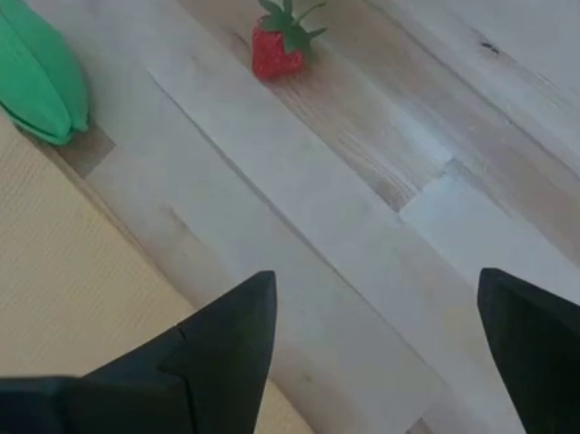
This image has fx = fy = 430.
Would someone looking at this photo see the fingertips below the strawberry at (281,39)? yes
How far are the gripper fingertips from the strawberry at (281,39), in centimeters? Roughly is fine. 16 centimeters
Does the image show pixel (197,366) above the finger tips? no
